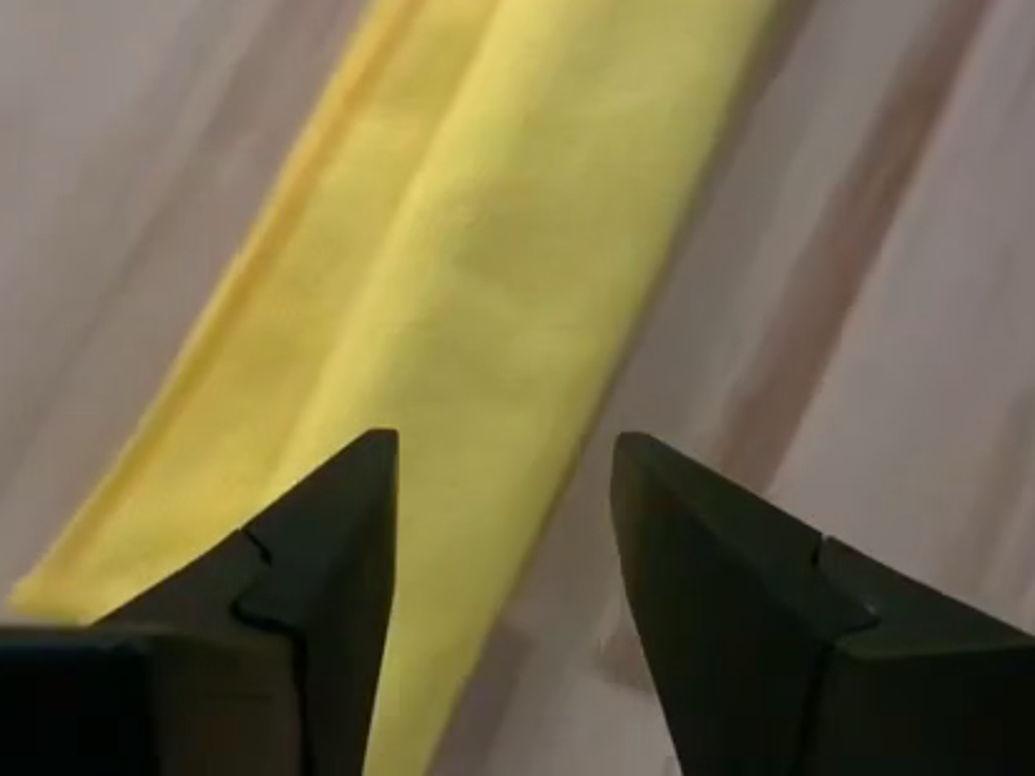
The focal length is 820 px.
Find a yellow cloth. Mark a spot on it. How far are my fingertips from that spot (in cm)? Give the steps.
Where the fingertips would meet: at (521, 474), depth ≈ 11.0 cm
Yellow cloth: at (425, 307), depth ≈ 18.6 cm
Ahead = object depth - fingertip depth = 18.6 - 11.0 = 7.6 cm
Right of the fingertips ≈ -1.5 cm
Down from the fingertips ≈ -2.5 cm
Total distance = √(ahead² + right² + down²) = √(7.6² + (-1.5)² + (-2.5)²) = 8.1 cm
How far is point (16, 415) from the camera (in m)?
0.184
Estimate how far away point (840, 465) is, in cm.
20.4
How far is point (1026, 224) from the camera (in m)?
0.217
